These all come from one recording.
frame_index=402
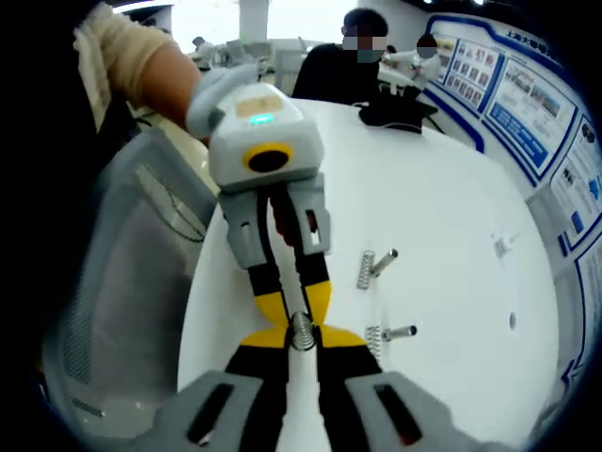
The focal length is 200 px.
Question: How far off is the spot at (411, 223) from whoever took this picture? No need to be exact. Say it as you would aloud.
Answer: thirty centimetres

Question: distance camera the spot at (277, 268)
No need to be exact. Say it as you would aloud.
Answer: fifteen centimetres

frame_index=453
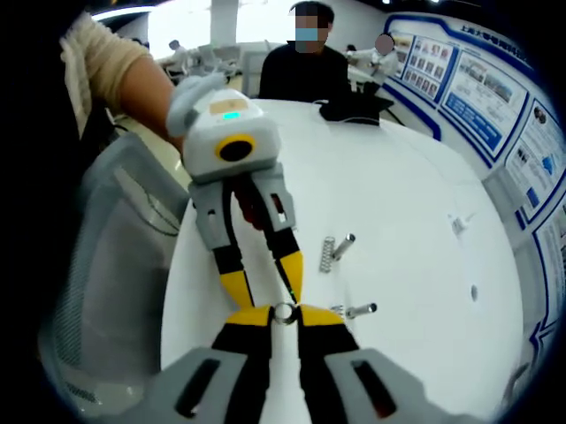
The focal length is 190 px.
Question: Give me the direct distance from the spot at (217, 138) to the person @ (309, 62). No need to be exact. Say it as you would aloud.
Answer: eighty-five centimetres

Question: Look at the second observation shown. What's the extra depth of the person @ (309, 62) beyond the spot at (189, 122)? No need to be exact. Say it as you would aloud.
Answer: fifty-one centimetres

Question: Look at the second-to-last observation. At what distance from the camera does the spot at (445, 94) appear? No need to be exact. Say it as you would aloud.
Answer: one hundred ninety-nine centimetres

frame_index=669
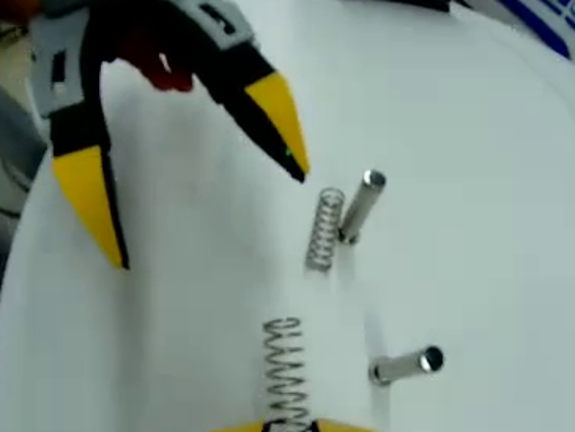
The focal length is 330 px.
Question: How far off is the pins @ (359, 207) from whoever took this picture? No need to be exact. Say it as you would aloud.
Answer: seventeen centimetres

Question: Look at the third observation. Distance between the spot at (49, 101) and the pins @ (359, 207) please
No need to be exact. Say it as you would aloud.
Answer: sixteen centimetres

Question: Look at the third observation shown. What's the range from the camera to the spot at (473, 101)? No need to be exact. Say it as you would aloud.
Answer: thirty-two centimetres

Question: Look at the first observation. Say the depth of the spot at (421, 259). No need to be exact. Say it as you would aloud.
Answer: twenty-seven centimetres

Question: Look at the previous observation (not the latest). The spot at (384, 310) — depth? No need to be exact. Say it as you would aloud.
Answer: twenty-two centimetres

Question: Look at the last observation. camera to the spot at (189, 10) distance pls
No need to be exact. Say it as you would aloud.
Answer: fourteen centimetres

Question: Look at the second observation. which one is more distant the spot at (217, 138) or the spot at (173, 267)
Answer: the spot at (173, 267)

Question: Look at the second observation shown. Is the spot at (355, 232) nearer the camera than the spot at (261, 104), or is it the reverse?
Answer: the spot at (355, 232)

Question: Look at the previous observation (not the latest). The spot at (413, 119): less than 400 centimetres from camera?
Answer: yes

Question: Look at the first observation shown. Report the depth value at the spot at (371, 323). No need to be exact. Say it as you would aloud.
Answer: twenty-one centimetres

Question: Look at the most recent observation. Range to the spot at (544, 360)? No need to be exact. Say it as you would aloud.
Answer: seventeen centimetres

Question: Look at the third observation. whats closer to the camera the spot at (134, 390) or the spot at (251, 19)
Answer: the spot at (134, 390)

